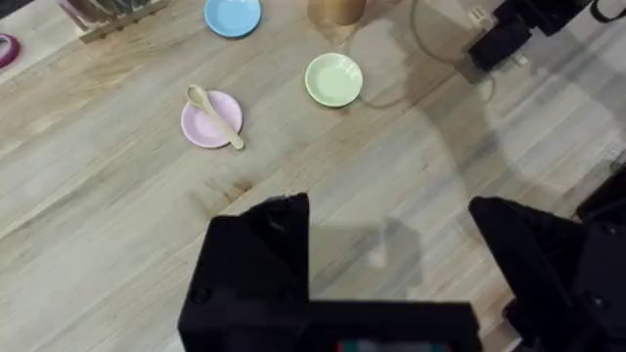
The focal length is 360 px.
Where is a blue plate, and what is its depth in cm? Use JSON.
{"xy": [231, 15], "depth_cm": 50.8}
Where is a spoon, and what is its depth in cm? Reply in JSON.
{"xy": [197, 93], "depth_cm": 47.1}
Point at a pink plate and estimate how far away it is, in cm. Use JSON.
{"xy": [202, 135], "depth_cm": 46.9}
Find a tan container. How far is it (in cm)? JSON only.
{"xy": [342, 15], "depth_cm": 50.1}
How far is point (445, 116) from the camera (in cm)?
49.6
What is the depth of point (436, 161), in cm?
48.1
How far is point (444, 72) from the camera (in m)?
0.510
